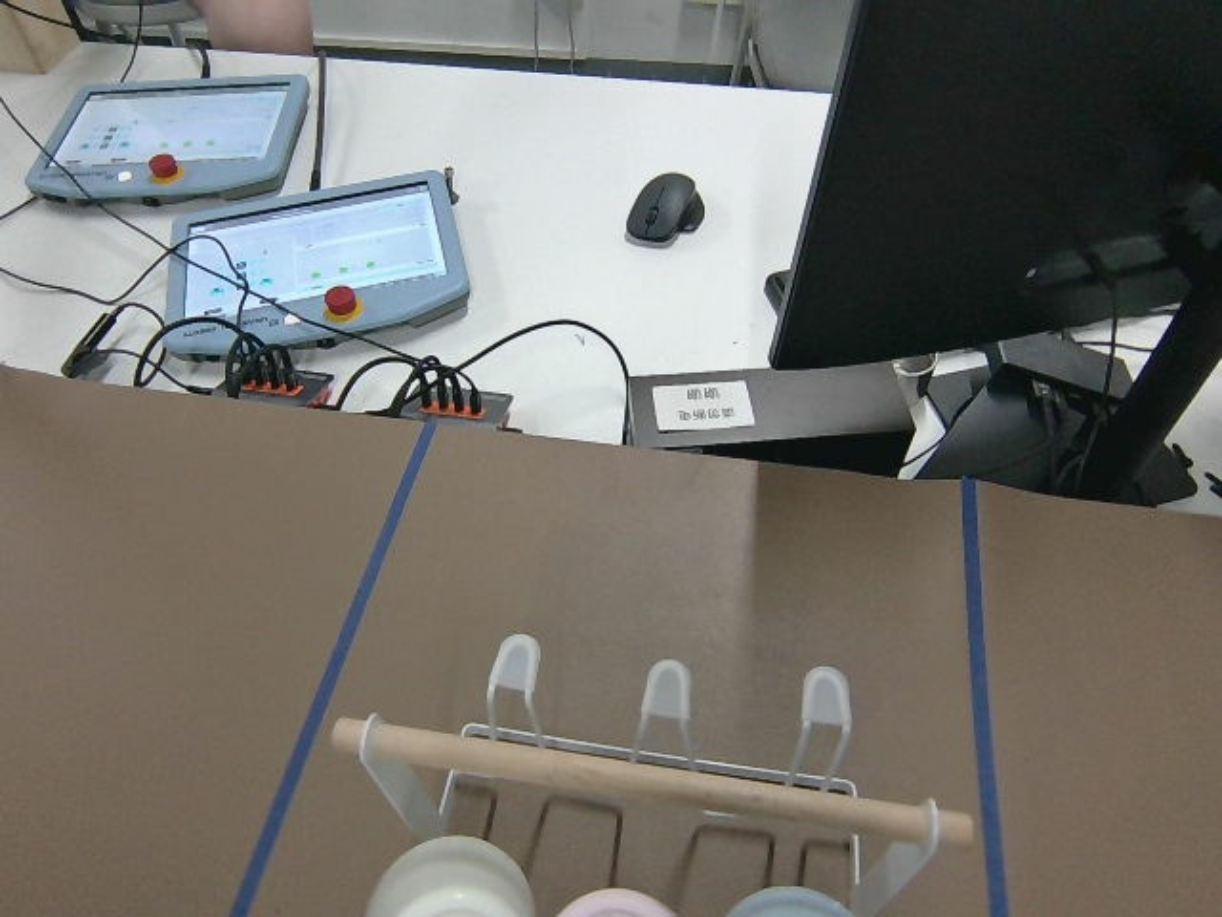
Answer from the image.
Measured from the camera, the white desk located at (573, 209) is 39.6 in away.
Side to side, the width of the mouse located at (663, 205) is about 3.2 in.
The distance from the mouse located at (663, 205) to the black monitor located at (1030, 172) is 18.7 in.
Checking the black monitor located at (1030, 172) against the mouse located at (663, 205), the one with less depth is the black monitor.
